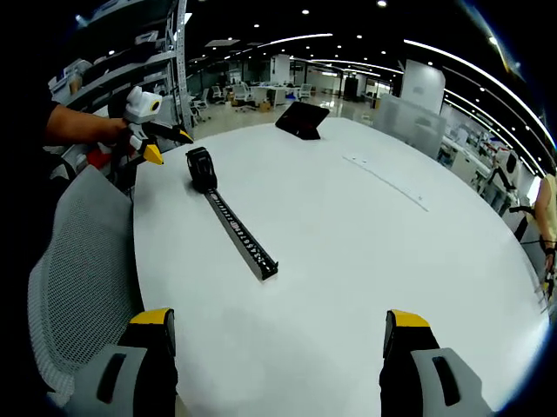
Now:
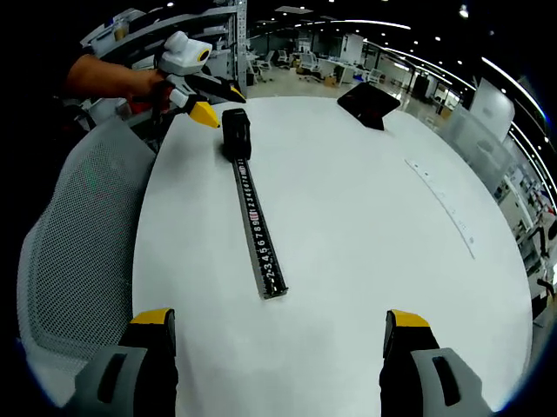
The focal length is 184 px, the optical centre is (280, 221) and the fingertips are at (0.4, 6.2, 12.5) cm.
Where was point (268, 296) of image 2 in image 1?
[265, 277]
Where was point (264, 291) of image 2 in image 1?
[261, 274]
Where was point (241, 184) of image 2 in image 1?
[217, 206]
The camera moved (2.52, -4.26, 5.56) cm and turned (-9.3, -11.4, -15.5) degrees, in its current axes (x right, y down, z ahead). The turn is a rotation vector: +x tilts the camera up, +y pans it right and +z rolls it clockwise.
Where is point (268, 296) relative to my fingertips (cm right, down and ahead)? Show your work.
Same point in image 1: (265, 277)
Lens distortion: small
Corrected for the turn = (265, 277) rotated by (9.3, 11.4, 15.5) degrees = (291, 245)
Disparity in y = 245 - 296 = -51 px
Pixels from centre = 245 - 221 = 24 px
Depth = (focal length * move down - pixels from centre * move ahead) / disparity = (184 * (-4.26) - 24 * 5.56) / (-51) = (-783.84 - 133.44) / (-51) = -917.28 / (-51) = 18.0 cm
Right of the camera: about -1.3 cm
Down from the camera: about 7.8 cm
From the fingertips = (right, down, depth) - fingertips = (-1.3, 7.8, 18.0) - (0.4, 6.2, 12.5) = (-1.7, 1.6, 5.5) cm
Would closing now pinch that exact spot? no
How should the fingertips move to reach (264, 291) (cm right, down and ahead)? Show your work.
Same point in image 1: (261, 274)
Lens distortion: small
Corrected for the turn = (261, 274) rotated by (9.3, 11.4, 15.5) degrees = (288, 241)
Disparity in y = 241 - 291 = -50 px
Pixels from centre = 241 - 221 = 20 px
Depth = (focal length * move down - pixels from centre * move ahead) / disparity = (184 * (-4.26) - 20 * 5.56) / (-50) = (-783.84 - 111.2) / (-50) = -895.04 / (-50) = 17.9 cm
Right of the camera: about -1.7 cm
Down from the camera: about 7.2 cm
From the fingertips = (right, down, depth) - fingertips = (-1.7, 7.2, 17.9) - (0.4, 6.2, 12.5) = (-2.1, 1.0, 5.4) cm
Would closing now pinch that exact spot? no
